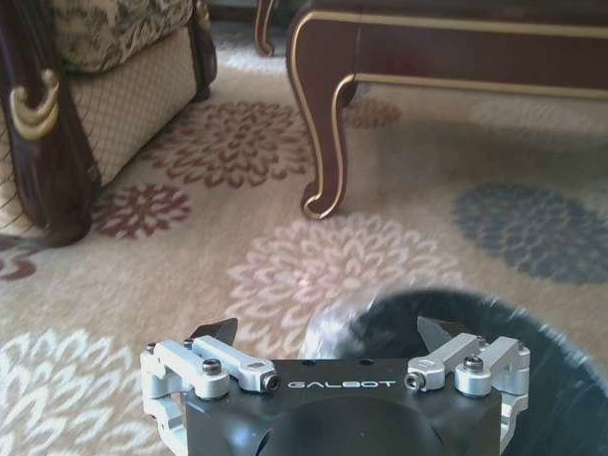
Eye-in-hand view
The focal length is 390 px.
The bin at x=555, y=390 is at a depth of 293 millimeters.
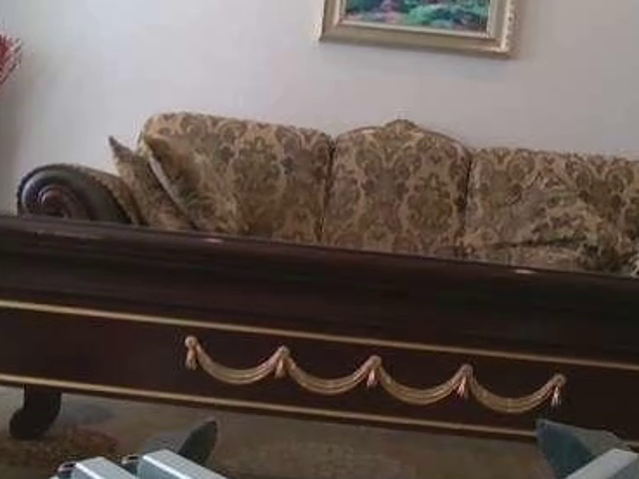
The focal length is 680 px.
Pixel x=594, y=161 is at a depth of 2470 millimeters.
